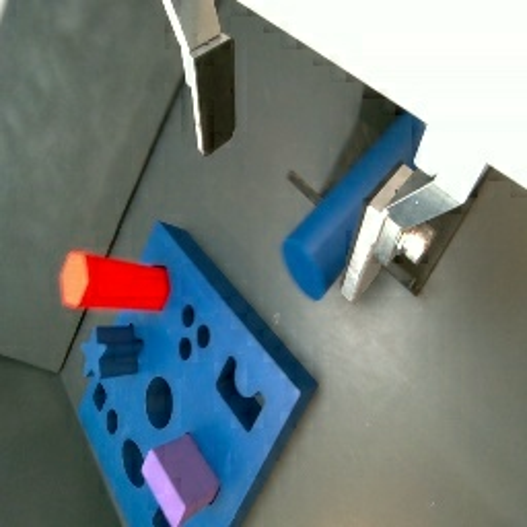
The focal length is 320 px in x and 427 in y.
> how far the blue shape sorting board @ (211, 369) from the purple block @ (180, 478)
I get 7.9 centimetres.
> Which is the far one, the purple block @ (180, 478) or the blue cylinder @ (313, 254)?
My answer is the purple block.
